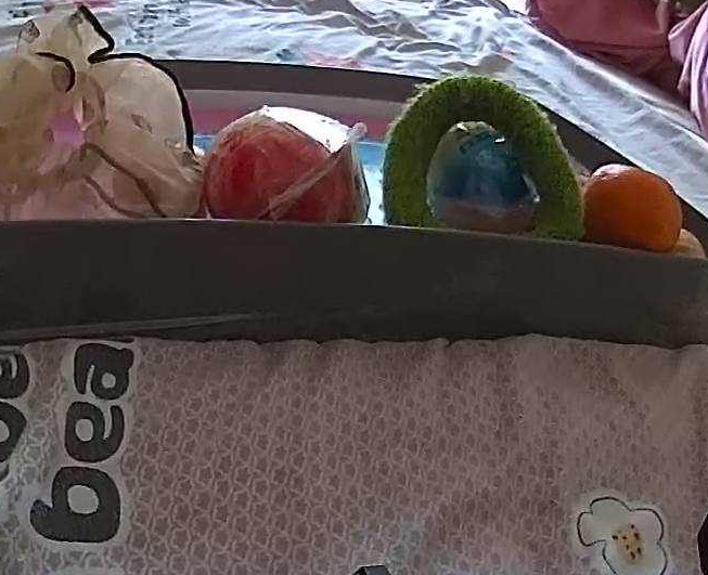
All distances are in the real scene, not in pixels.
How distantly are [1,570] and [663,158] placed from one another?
55.9 cm

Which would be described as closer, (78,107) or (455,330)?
(78,107)

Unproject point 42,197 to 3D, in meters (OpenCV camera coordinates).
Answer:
(-0.083, -0.027, 0.168)

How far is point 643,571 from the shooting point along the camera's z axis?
153 mm

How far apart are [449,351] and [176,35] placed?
1.429 feet

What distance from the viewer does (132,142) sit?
0.18m

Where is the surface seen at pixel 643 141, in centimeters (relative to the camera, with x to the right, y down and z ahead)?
(26.5, -13.5, 55.3)

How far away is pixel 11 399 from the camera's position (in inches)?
5.81

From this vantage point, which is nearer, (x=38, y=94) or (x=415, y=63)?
(x=38, y=94)

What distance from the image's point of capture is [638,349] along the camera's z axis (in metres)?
0.23

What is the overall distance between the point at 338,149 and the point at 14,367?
108 millimetres

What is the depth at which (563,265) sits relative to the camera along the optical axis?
21.0 cm

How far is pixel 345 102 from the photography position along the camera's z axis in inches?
15.69

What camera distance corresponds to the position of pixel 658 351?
23.7cm

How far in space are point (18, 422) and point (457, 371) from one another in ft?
0.40

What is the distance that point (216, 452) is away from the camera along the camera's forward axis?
0.15 m

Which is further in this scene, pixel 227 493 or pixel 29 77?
pixel 29 77

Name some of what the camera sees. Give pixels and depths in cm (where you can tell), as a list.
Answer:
- grey box [334,297]: 19.5 cm
- red wrapped ball [280,167]: 18.2 cm
- pink bedsheet [52,546]: 12.0 cm
- sheer drawstring pouch [41,134]: 17.3 cm
- orange [632,205]: 22.5 cm
- green fuzzy ring [486,134]
